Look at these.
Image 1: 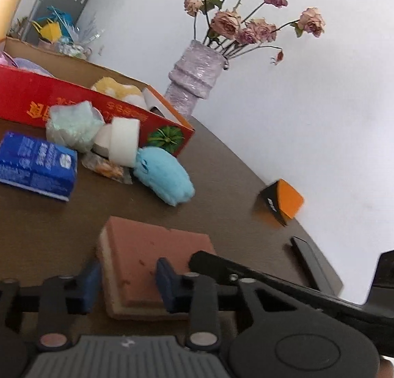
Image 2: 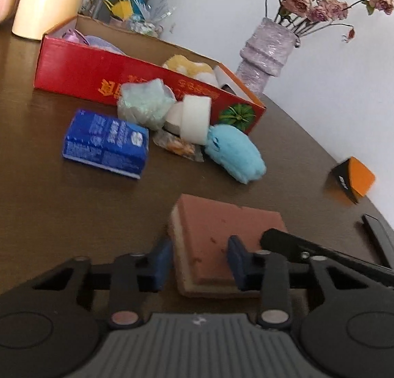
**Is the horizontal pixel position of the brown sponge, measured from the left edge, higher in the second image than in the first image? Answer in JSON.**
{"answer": "yes"}

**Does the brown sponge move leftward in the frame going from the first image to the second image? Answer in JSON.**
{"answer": "no"}

